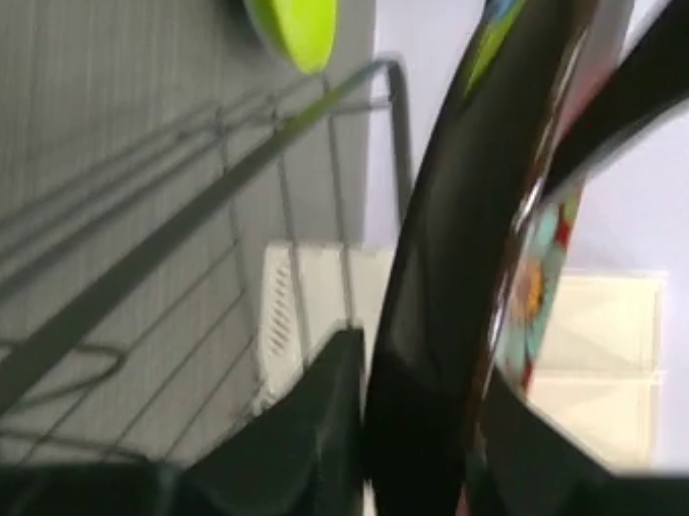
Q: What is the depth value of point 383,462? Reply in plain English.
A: The camera is 4.3 in from point 383,462.
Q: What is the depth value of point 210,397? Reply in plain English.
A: The camera is 17.7 in from point 210,397.
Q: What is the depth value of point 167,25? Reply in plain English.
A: The camera is 15.7 in from point 167,25.
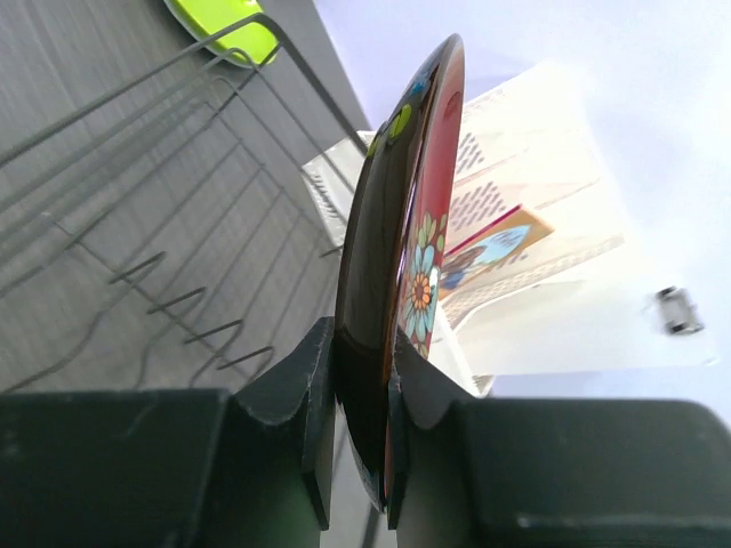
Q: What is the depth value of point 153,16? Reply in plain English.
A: The camera is 16.2 in from point 153,16.
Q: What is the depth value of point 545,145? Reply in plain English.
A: The camera is 24.5 in from point 545,145.
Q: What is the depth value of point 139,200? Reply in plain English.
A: The camera is 13.2 in from point 139,200.
